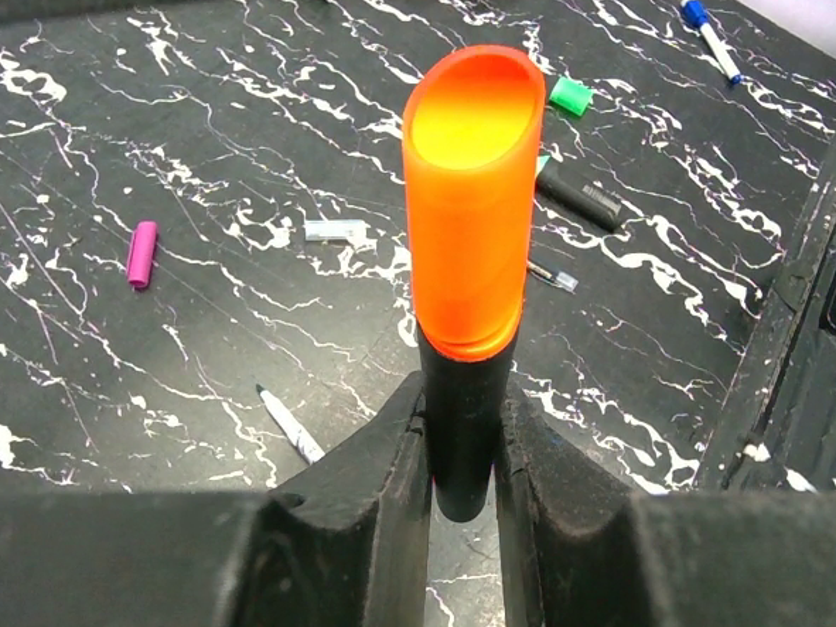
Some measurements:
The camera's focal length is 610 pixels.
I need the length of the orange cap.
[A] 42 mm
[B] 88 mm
A
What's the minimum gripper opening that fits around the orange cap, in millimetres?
15 mm.
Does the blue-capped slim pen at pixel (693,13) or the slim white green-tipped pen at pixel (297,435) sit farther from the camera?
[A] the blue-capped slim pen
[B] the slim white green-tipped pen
A
